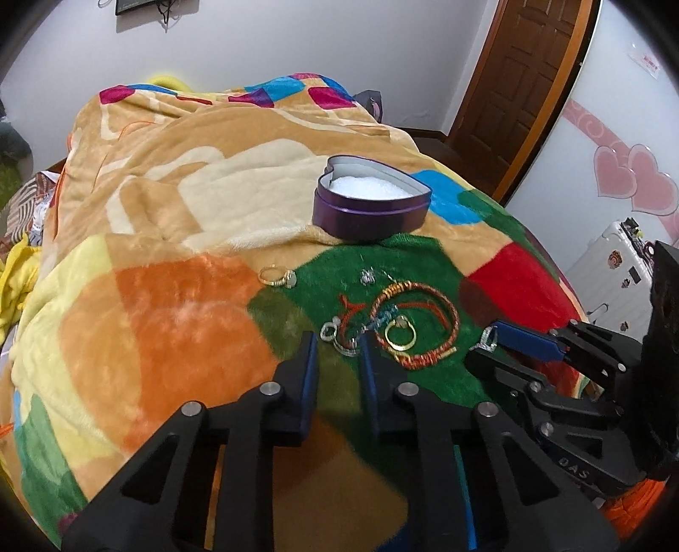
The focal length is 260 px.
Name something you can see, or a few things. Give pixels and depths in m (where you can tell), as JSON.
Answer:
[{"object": "wooden door", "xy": [522, 72]}, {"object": "white suitcase", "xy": [611, 268]}, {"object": "multicoloured blanket", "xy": [178, 306], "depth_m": 0.125}, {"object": "open purple heart-shaped tin", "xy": [371, 208], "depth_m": 0.181}, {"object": "orange-red cord bracelet", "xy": [418, 323]}, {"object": "blue charm", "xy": [386, 316], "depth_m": 0.160}]

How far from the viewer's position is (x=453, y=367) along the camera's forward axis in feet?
0.460

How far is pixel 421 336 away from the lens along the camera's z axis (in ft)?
0.502

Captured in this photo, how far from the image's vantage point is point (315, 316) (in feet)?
0.506

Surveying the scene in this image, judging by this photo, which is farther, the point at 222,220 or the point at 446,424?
the point at 222,220

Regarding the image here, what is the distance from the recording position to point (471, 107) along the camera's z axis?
156.6cm

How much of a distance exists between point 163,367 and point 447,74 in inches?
88.86

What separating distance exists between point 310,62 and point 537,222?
4.707 ft

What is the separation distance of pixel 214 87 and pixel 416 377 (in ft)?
4.892

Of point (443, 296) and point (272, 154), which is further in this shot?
point (272, 154)

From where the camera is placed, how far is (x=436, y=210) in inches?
9.98

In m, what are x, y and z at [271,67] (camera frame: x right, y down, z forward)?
(-0.361, -1.092, 1.030)

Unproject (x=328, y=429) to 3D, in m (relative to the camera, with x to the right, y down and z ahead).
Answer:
(-0.005, 0.071, 0.104)

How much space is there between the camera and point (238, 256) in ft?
0.562

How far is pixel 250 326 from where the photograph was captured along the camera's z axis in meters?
0.126

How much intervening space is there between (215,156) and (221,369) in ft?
0.793

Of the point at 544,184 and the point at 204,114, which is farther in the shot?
the point at 544,184

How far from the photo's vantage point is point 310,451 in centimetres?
9.3
